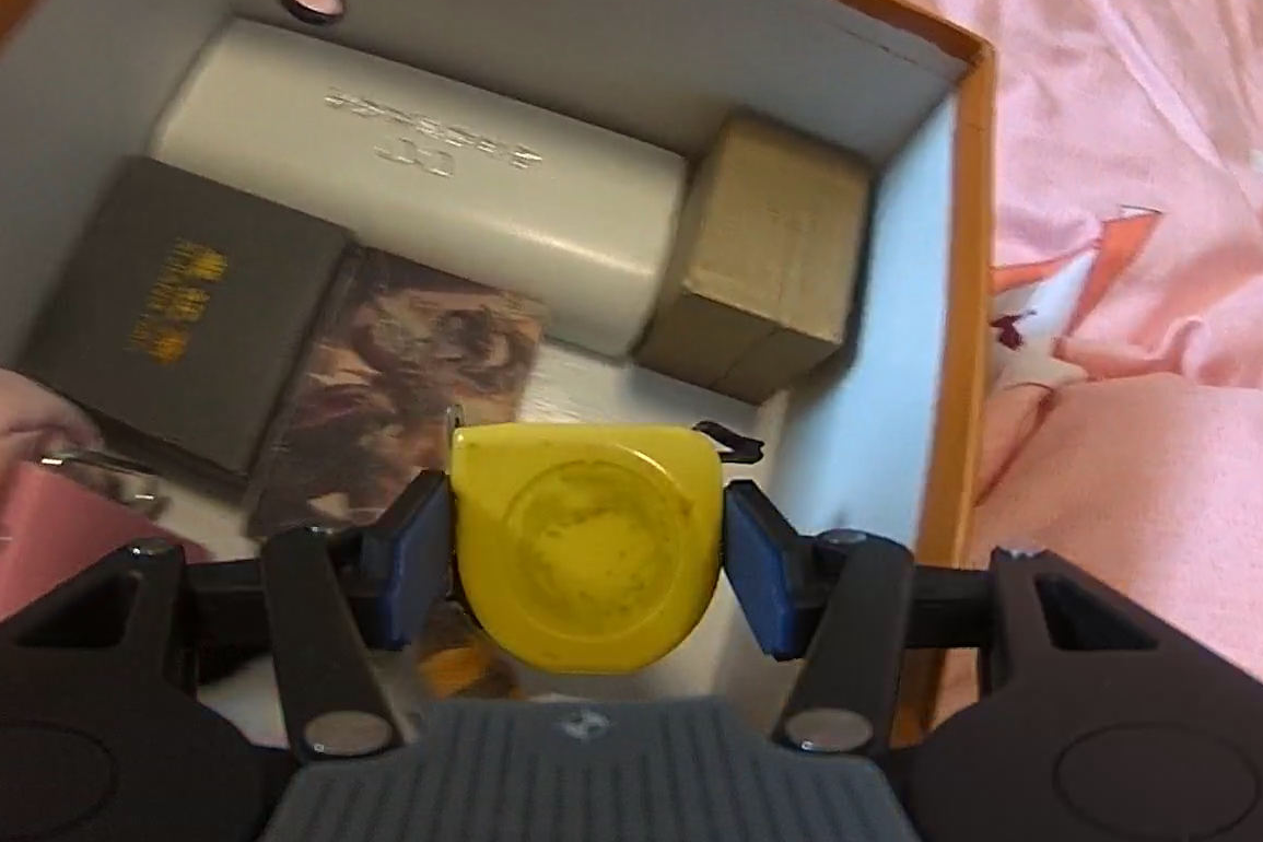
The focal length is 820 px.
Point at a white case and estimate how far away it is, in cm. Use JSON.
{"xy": [428, 166], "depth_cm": 22.7}
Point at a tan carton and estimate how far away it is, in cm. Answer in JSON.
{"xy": [768, 253], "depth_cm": 20.2}
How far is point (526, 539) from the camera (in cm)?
13.4
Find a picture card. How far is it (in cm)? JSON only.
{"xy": [406, 373], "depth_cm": 20.8}
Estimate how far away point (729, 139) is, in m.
0.214
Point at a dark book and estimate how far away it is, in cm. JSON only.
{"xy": [187, 308], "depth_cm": 19.4}
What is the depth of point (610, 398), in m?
0.237
